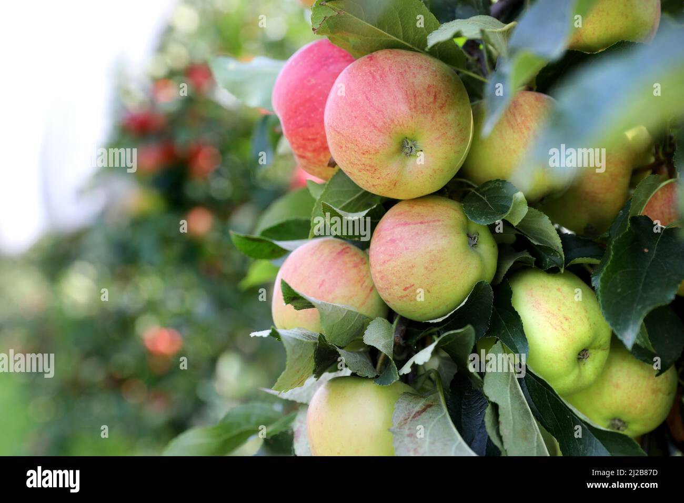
need width of the ripe apple located at (399, 123)
Answer in a sentence. -> The ripe apple located at (399, 123) measures 71 millimeters across.
If I'm looking through this camera, how far away is the red fruit in background located at (309, 102)? Answer in a sentence. -> The estimated depth of the red fruit in background located at (309, 102) from the camera is 448 millimeters.
As seen in the photo, which lies farther from the camera: the green leaf located at (230, 432) or the ripe apple located at (399, 123)? Answer in a sentence. -> Of the green leaf located at (230, 432) and the ripe apple located at (399, 123), the more remote from the camera is the green leaf.
